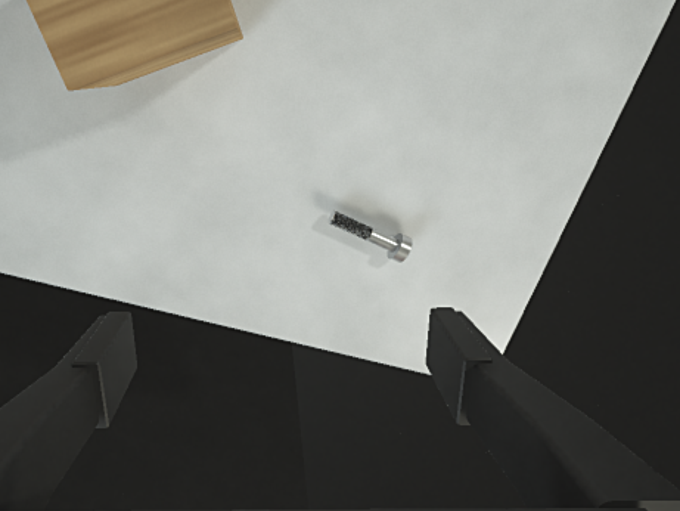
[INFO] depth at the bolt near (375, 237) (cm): 26.2
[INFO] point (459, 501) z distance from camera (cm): 152.1
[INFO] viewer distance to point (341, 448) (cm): 139.4
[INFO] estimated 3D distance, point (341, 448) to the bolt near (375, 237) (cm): 125.7
